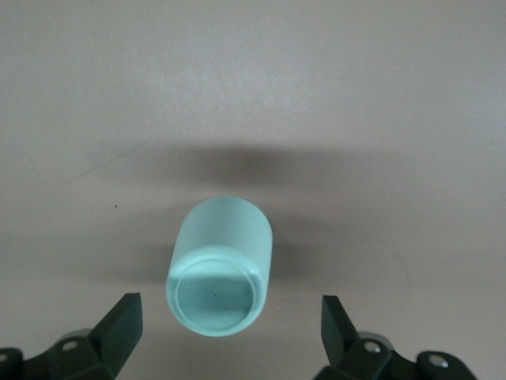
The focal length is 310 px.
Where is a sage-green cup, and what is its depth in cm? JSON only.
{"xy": [221, 265], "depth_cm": 16.9}
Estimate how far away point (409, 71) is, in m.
0.223
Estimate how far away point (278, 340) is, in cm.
26.9
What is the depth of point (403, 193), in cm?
24.3
